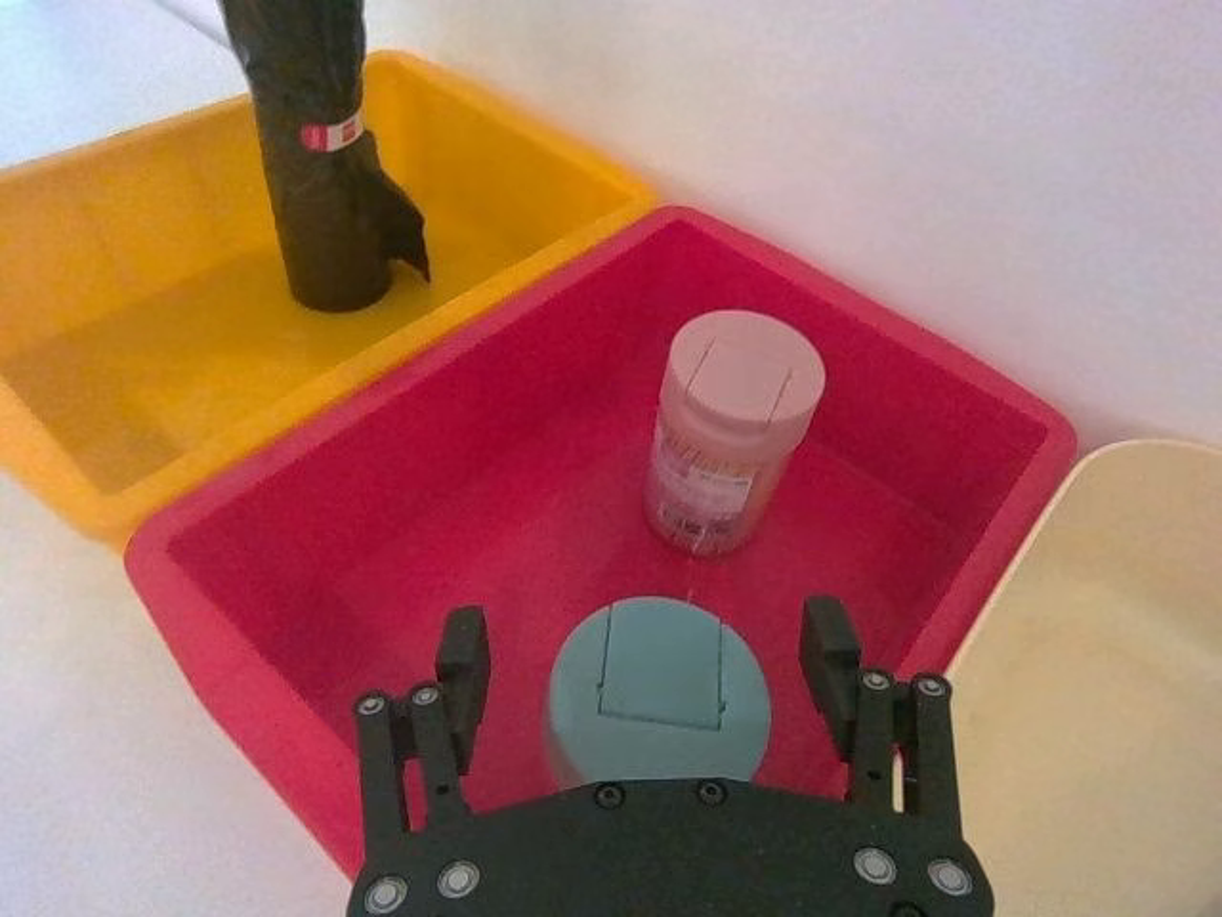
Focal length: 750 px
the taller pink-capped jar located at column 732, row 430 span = 88 mm
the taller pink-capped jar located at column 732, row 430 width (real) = 46 mm
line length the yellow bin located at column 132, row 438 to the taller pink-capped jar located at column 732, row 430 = 238 mm
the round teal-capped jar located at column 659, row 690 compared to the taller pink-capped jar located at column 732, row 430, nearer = the round teal-capped jar
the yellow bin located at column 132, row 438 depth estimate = 296 mm
